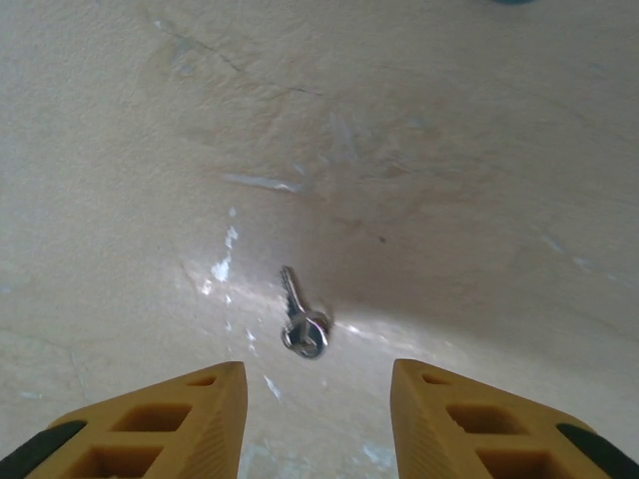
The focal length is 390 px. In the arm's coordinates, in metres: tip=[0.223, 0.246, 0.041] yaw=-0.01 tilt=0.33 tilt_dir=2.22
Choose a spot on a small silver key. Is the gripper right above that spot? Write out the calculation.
Small silver key: at (305, 334)
Where the gripper would land: (341, 324)
Error right in the image ~ -0.011 m
Error up in the image ~ -0.004 m
Image right, in the arm's axes = (cos(yaw), sin(yaw)) = (cos(-0.01), sin(-0.01)) = (1.000, -0.010)
Image up, in the arm's axes = (-sin(yaw), cos(yaw)) = (0.010, 1.000)
Move = error right * image right + error up * image up = -0.011 * (1.000, -0.010) + (-0.004) * (0.010, 1.000) = (-0.011, -0.004) m
Target = tip + move = (0.223, 0.246) + (-0.011, -0.004) = (0.212, 0.242) m
Length of the move = sqrt((-0.011)**2 + (-0.004)**2) = 0.012 m
Lined up (within 0.02 m)? 0.012 < 0.02, so yes
